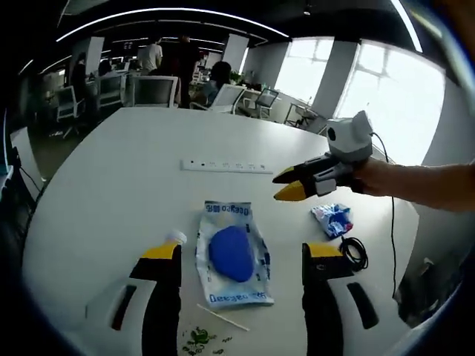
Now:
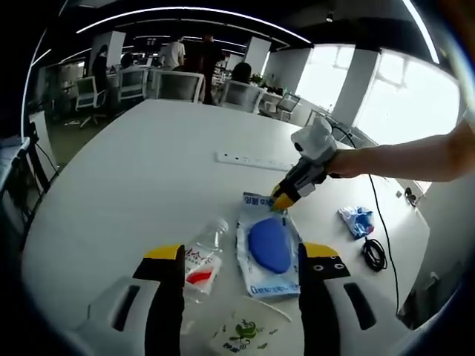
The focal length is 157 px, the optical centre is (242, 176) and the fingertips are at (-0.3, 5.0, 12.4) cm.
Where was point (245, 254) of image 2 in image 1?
[205, 264]
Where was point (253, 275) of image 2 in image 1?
[212, 284]
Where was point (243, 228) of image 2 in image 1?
[204, 237]
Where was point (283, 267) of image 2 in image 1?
[245, 276]
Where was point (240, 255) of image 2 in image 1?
[199, 265]
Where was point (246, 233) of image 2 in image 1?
[207, 242]
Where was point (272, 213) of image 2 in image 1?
[235, 220]
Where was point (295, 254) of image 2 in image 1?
[259, 261]
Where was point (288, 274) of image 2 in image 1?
[250, 282]
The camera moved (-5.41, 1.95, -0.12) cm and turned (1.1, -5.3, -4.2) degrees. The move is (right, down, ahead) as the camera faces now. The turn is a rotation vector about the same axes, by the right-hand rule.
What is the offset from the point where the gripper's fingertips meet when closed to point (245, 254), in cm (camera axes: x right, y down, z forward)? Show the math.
Match in image 1: (205, 264)
Lens distortion: too large to triangulate
Depth ≈ 22.3 cm
Right of the camera ≈ 0.5 cm
Down from the camera ≈ 12.1 cm
From the fingertips = (right, down, depth) − fingertips = (0.5, 12.1, 22.3) − (-0.3, 5.0, 12.4) = (0.8, 7.1, 9.9) cm
Between the fingers? no
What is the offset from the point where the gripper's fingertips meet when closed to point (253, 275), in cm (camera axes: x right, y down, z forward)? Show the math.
Match in image 1: (212, 284)
Lens distortion: too large to triangulate
Depth ≈ 19.4 cm
Right of the camera ≈ 1.7 cm
Down from the camera ≈ 14.3 cm
From the fingertips = (right, down, depth) − fingertips = (1.7, 14.3, 19.4) − (-0.3, 5.0, 12.4) = (2.0, 9.3, 7.0) cm
Between the fingers? no
